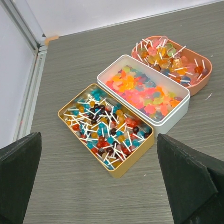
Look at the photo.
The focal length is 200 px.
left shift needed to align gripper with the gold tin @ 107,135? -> No.
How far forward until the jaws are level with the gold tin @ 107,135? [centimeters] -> 15.8 cm.
